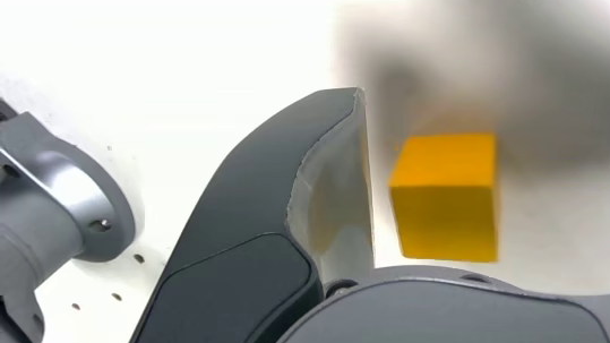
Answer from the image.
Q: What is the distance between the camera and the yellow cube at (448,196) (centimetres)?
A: 17.0 centimetres.
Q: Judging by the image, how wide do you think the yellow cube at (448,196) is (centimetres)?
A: 4.0 centimetres.
